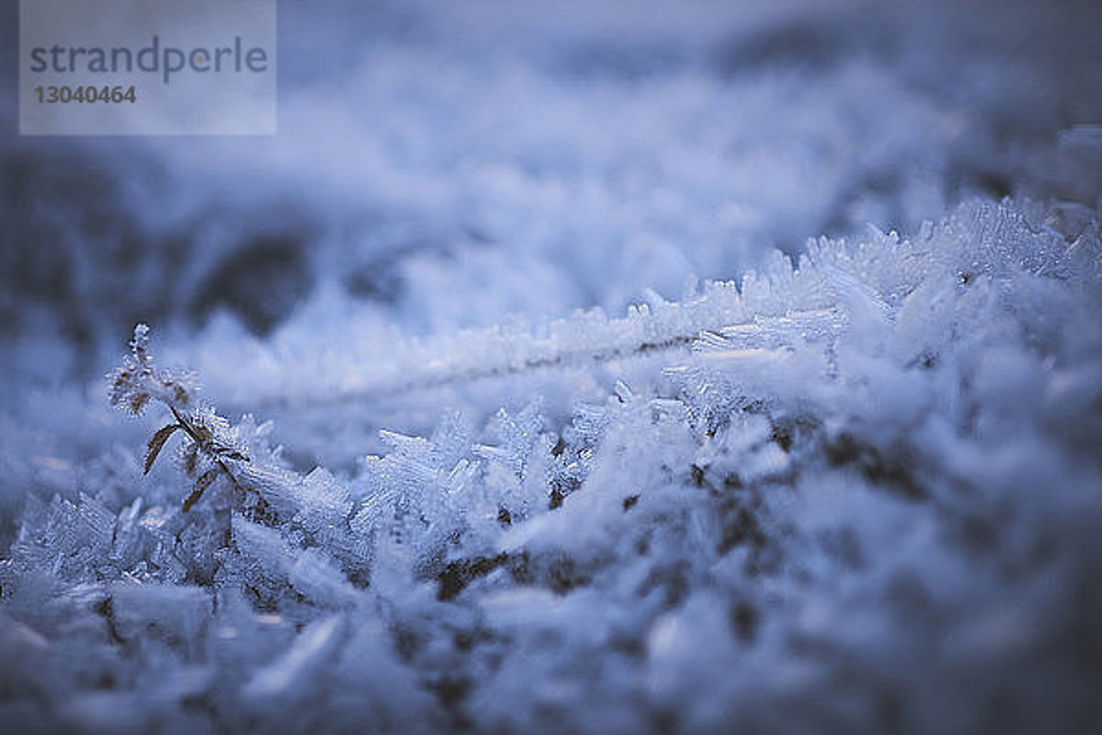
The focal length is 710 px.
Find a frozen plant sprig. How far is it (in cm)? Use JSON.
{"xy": [186, 418], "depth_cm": 14.5}
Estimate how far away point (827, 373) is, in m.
0.123
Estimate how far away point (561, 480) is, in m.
0.142
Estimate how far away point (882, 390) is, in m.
0.113
